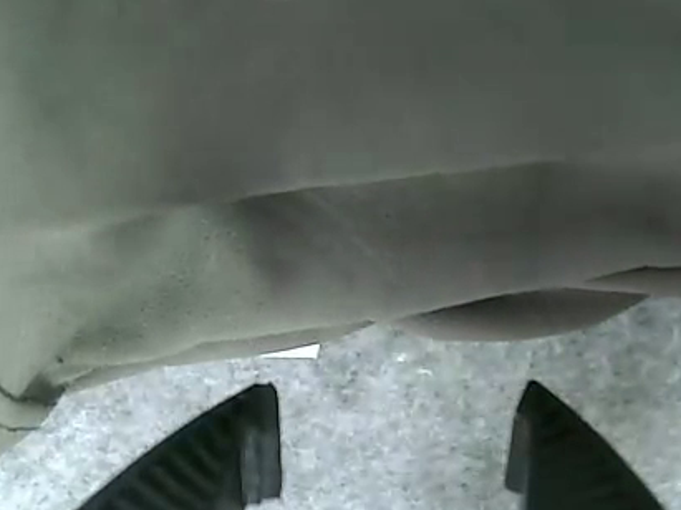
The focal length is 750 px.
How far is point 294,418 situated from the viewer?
0.186 meters

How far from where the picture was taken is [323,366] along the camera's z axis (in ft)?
0.579

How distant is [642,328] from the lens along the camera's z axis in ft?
0.591

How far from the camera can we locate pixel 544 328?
167 mm

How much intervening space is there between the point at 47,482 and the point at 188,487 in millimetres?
107

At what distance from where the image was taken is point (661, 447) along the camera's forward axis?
0.208 m

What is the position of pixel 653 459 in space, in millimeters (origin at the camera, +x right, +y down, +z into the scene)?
(88, 58, 211)

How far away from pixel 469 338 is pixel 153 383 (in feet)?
0.243

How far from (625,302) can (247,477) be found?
0.325ft

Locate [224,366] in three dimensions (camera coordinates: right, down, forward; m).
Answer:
(-0.027, 0.026, 0.173)

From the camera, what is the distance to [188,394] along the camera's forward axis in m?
0.177

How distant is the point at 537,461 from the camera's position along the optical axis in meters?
0.107

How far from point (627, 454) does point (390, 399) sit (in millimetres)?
73

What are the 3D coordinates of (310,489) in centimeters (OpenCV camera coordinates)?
(-0.8, 6.4, 20.1)

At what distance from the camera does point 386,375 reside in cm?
18.0

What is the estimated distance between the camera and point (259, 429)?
0.382 ft
